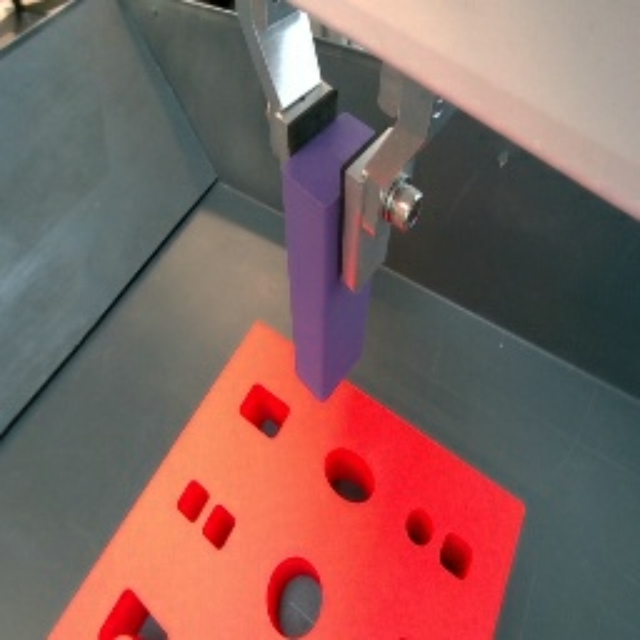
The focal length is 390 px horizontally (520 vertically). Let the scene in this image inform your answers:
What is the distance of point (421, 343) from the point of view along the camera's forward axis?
1.230ft

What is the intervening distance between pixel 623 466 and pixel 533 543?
94mm

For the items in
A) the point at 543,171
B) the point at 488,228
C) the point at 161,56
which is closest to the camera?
the point at 543,171

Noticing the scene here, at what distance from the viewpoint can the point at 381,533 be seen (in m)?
0.255

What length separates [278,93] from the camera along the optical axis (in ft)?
0.408

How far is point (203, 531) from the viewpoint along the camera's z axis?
0.873 ft

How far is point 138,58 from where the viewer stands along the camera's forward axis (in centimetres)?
46.1

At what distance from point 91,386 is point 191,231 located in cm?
17.1

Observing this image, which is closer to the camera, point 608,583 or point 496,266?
point 608,583

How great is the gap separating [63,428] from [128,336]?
8.7 cm

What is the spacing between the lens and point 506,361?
14.19 inches

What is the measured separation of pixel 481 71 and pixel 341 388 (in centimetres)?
24.9

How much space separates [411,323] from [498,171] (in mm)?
129

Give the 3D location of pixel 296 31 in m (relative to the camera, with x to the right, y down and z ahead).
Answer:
(-0.005, -0.067, 0.120)

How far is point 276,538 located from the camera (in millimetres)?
259

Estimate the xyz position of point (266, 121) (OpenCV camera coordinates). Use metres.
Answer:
(-0.051, -0.163, 0.424)

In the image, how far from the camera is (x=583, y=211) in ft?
0.979

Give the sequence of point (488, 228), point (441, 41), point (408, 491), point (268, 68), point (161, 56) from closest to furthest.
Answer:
point (441, 41) → point (268, 68) → point (408, 491) → point (488, 228) → point (161, 56)

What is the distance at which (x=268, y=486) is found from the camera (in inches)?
10.82

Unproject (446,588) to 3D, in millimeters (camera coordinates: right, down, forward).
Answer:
(82, 124, 238)

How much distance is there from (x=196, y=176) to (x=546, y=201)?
381 millimetres

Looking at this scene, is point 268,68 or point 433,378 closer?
point 268,68

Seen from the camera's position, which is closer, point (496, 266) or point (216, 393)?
point (216, 393)
